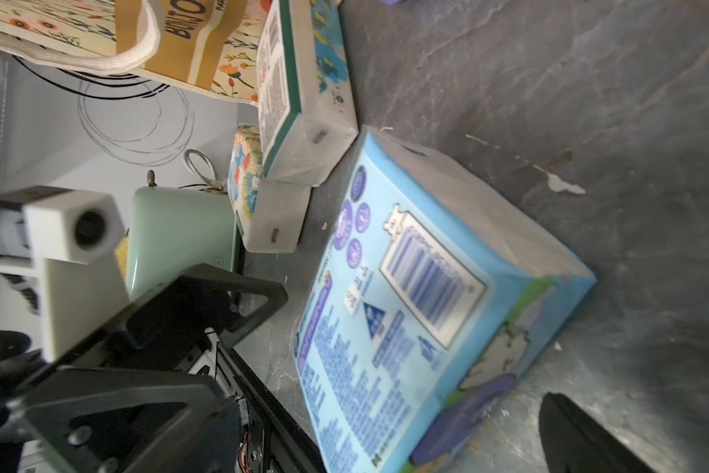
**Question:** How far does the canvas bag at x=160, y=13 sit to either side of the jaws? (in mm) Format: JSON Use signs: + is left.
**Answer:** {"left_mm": 173}

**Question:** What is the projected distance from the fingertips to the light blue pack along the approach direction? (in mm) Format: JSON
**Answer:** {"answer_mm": 15}

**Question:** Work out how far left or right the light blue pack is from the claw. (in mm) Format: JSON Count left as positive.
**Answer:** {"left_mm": -18}

